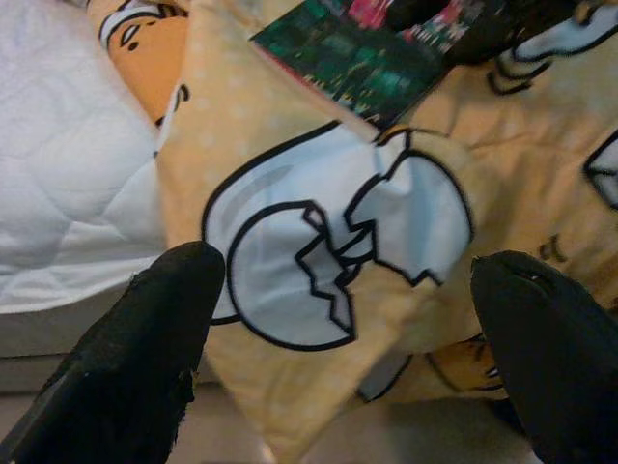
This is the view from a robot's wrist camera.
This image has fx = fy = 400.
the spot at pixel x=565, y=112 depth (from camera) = 29.4 cm.
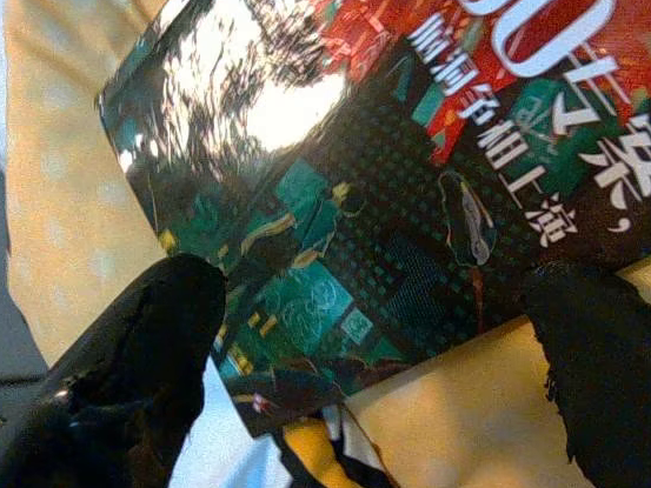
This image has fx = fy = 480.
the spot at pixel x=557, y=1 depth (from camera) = 9.0 cm.
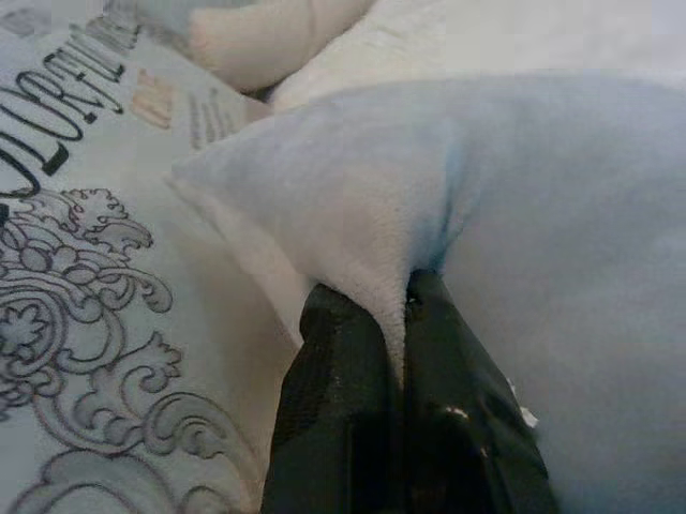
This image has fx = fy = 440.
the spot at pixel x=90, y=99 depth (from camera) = 38.4 cm.
